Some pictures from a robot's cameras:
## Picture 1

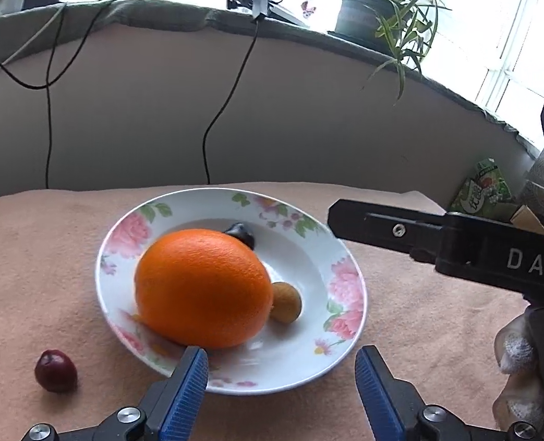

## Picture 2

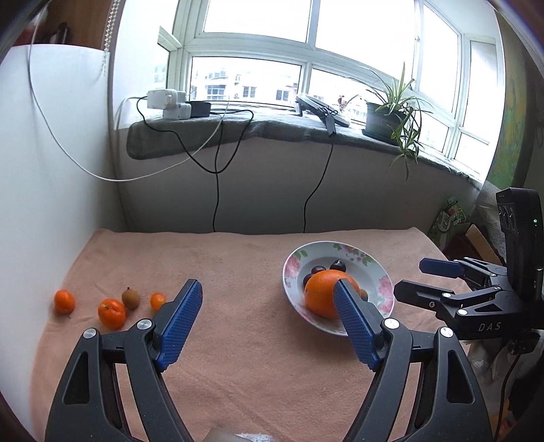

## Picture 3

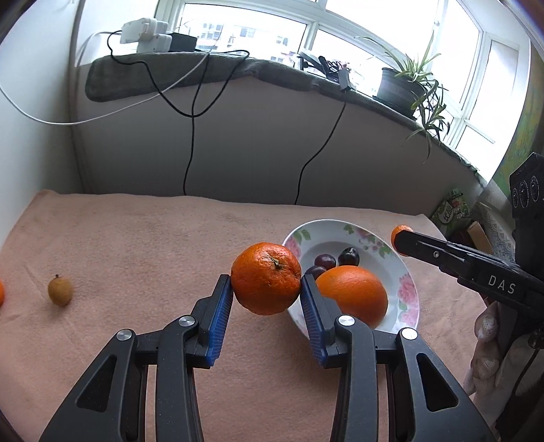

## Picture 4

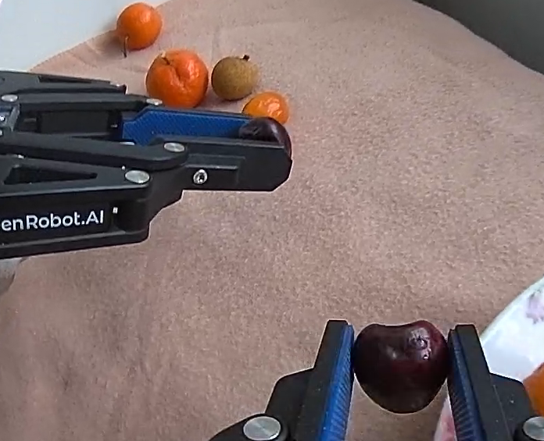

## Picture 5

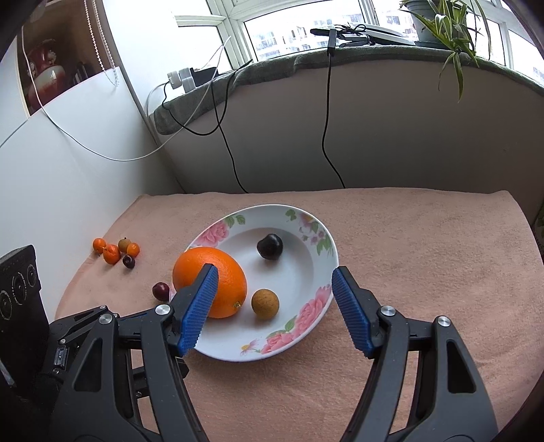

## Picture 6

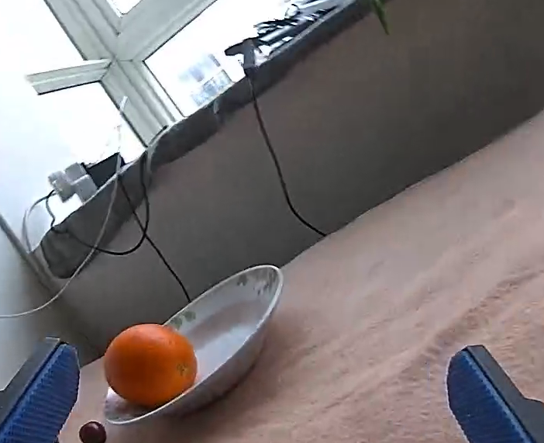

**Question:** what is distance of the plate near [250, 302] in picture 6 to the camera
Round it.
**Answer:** 40 cm

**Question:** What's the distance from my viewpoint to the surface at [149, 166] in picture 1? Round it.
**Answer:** 44 cm

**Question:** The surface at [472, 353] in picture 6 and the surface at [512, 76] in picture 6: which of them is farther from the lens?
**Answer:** the surface at [512, 76] in picture 6

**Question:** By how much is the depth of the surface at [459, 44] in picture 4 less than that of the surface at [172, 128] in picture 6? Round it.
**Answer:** 33 cm

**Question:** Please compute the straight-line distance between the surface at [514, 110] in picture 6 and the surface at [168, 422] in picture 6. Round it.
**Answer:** 50 cm

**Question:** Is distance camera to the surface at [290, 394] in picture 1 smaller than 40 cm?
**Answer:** yes

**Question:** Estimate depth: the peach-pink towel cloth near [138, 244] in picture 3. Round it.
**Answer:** 20 cm

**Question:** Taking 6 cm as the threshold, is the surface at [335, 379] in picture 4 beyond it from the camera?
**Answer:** yes

